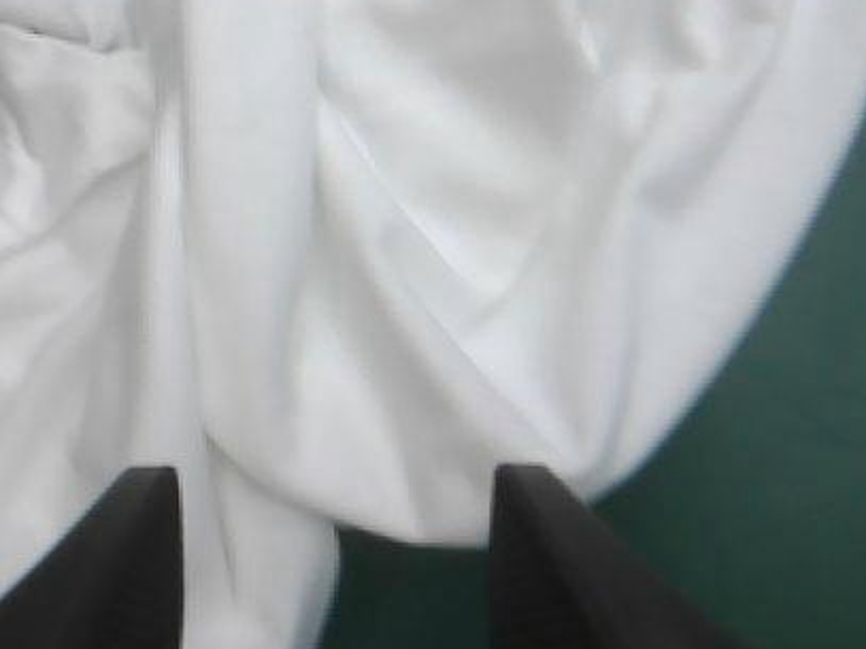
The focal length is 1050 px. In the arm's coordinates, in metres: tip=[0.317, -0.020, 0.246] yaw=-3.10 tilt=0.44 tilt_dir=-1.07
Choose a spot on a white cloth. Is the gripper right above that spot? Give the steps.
White cloth: pixel (379, 150)
Spot straight below the gripper: (450, 415)
Gap right in the picture ≈ -0.017 m
Gap up in the picture ≈ 0.065 m
Picture right, in the arm's axes = (cos(yaw), sin(yaw)) = (cos(-3.10), sin(-3.10)) = (-0.999, -0.042)
Picture up, in the arm's axes = (-sin(yaw), cos(yaw)) = (0.042, -0.999)
Move = gap right · picture right + gap up · picture up = -0.017 · (-0.999, -0.042) + 0.065 · (0.042, -0.999) = (0.020, -0.064) m
New position = tip + move = (0.317, -0.020) + (0.020, -0.064) = (0.337, -0.084) m
Distance to move = √(0.020² + (-0.064)²) = 0.067 m
Lined up (within 0.02 m)? 0.067 ≥ 0.02, so no
